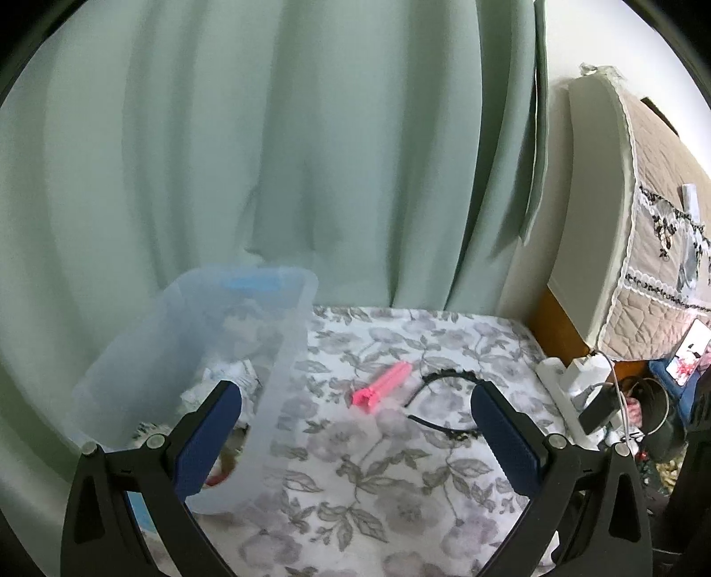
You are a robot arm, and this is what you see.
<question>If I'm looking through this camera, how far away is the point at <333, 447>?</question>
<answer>Around 30.7 cm.</answer>
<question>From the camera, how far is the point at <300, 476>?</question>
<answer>About 26.8 cm.</answer>
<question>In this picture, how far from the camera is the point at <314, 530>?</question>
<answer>Roughly 21.0 cm from the viewpoint.</answer>
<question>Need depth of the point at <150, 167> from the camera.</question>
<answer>Looks like 31.3 cm.</answer>
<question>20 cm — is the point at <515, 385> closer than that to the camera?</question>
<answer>nope</answer>
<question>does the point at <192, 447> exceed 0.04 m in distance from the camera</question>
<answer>yep</answer>
